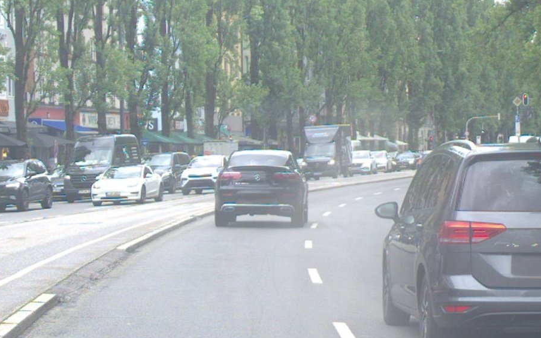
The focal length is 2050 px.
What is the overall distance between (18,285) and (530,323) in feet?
27.7

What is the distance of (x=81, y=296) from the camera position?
69.3ft

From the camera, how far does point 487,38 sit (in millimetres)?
66252

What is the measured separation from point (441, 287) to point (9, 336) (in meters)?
3.35

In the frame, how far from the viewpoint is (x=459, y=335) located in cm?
1510

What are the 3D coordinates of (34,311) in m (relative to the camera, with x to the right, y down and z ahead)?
(-2.13, 1.27, 18.46)

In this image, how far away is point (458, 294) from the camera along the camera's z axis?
14.8 metres

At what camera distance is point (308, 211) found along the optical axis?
42048 mm

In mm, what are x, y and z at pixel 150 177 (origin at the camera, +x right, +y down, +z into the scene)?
(-4264, 316, 72775)

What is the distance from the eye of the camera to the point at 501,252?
581 inches

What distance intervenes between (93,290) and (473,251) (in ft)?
27.0

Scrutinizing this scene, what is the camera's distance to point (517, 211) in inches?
581

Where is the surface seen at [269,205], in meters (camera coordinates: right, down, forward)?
(-0.03, 0.73, 41.82)

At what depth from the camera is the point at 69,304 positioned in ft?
66.0

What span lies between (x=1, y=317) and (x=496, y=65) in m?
49.7

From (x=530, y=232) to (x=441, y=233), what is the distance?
3.42 feet

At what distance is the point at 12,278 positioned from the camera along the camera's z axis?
23.1 meters
